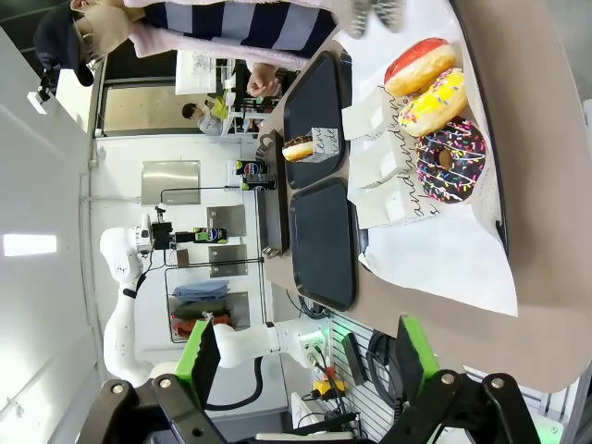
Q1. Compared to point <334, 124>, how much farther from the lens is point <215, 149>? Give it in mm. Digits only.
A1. 2989

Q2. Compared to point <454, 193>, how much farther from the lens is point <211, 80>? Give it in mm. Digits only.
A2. 2253

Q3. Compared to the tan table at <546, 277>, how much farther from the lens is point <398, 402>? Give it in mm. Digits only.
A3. 450

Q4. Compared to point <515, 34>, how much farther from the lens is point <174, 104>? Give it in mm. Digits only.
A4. 3268

